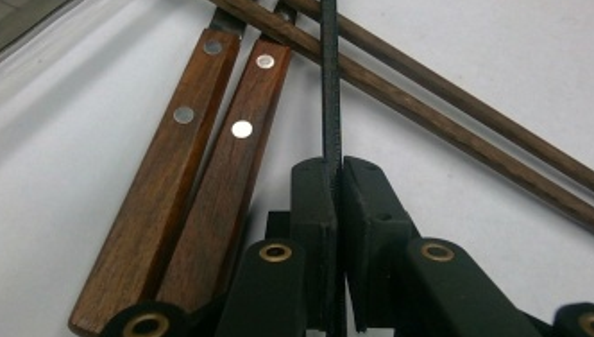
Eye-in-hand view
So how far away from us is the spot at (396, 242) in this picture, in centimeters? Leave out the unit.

7.5

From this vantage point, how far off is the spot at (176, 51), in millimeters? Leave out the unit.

140

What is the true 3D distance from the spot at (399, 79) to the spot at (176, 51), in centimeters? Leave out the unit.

8.2

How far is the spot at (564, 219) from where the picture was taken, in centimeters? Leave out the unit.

12.1

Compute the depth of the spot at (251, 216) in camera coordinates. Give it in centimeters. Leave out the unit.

11.4

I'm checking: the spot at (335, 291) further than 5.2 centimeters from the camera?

Yes.

